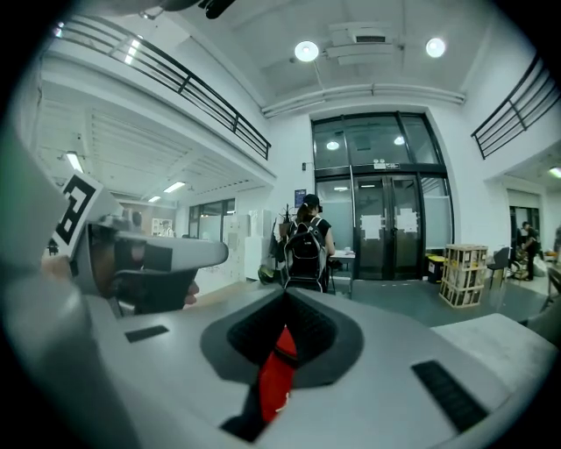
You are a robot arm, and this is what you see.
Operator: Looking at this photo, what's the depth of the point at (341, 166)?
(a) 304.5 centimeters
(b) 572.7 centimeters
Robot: (a)
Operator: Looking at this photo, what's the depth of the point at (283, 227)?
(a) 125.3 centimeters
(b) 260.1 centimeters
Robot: (b)
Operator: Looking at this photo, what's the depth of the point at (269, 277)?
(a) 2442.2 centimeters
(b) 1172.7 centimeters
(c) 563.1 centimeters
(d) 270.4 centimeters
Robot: (d)
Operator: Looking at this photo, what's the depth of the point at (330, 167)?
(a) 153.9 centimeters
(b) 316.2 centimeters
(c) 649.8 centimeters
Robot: (b)
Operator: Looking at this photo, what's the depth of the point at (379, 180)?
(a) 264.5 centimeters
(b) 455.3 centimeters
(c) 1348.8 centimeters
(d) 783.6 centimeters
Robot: (a)
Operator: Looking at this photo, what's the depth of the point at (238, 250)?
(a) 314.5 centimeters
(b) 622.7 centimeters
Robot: (a)
